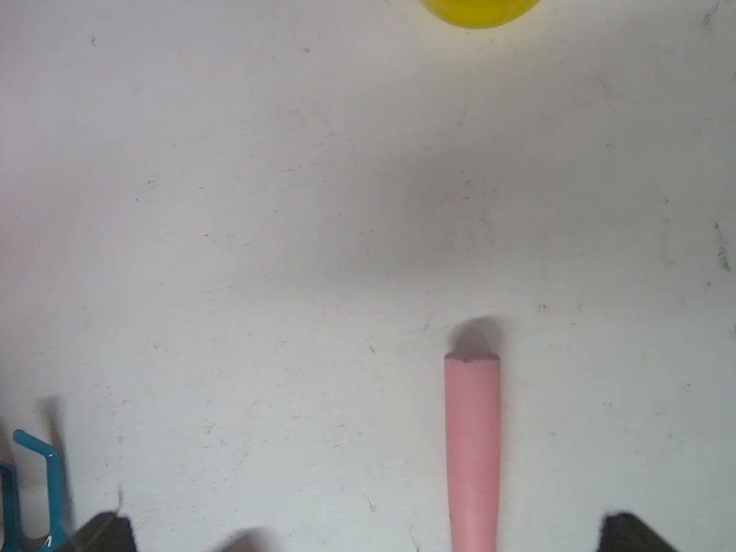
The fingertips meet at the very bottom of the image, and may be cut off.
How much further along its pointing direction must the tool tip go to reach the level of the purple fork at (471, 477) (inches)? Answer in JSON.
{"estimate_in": 3.3}

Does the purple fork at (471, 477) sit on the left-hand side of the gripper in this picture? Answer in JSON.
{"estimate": false}

